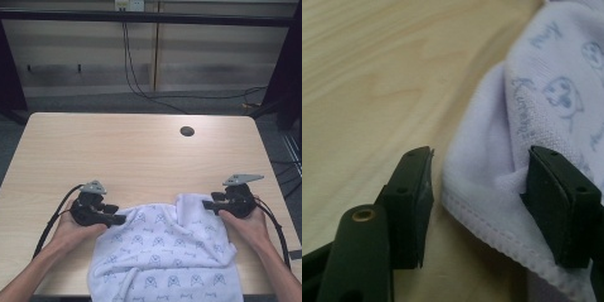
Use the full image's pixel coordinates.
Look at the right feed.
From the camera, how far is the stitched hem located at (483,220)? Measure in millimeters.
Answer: 86 mm
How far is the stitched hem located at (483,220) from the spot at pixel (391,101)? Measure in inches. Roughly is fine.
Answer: 3 in
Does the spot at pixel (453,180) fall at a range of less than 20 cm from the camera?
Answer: yes
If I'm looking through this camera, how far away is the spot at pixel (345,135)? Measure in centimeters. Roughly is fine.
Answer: 12 cm
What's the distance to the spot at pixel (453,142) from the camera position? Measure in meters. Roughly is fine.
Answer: 0.11 m
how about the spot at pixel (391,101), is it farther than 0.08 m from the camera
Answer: yes
